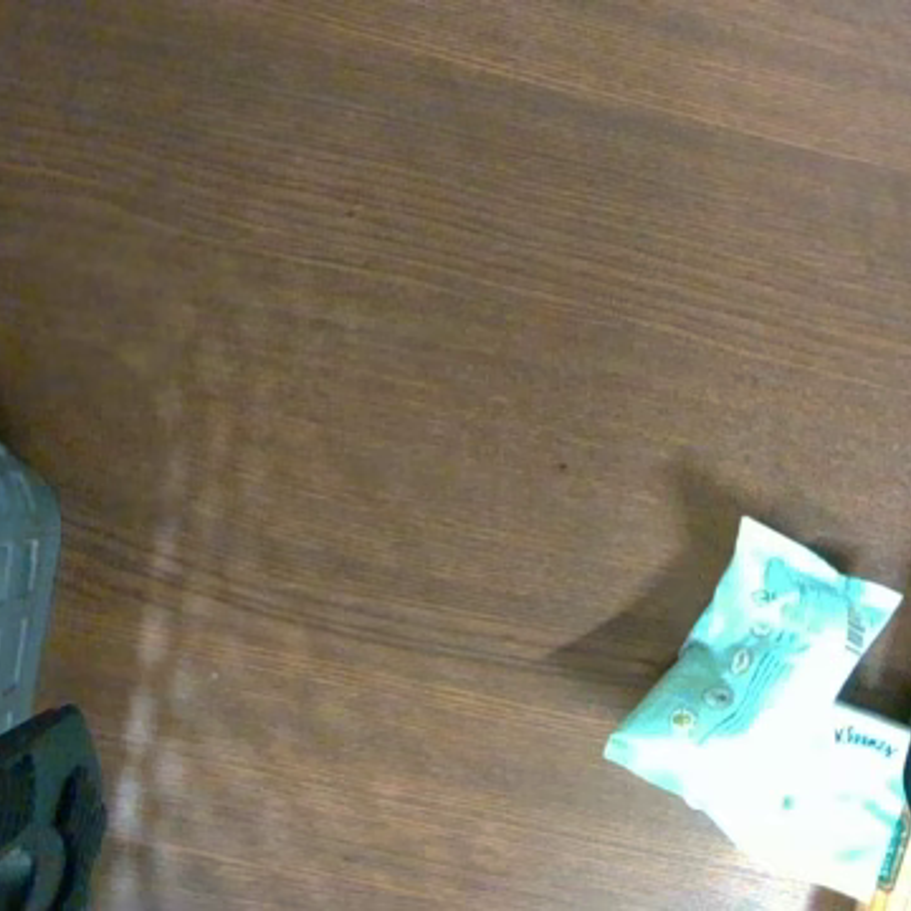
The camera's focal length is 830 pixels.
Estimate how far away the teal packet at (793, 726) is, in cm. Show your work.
Real span ~ 12.6 cm
Edge pixels: (729, 833), (880, 585)
Span in pixels = sqrt((880 - 729)**2 + (833 - 585)**2) = 290 px
Distance from the camera = focal length * real span / span in pixels = 830 * 12.6 / 290 = 36.1 cm
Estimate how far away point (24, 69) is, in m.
0.38
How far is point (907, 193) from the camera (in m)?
0.40
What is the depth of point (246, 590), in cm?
36.8
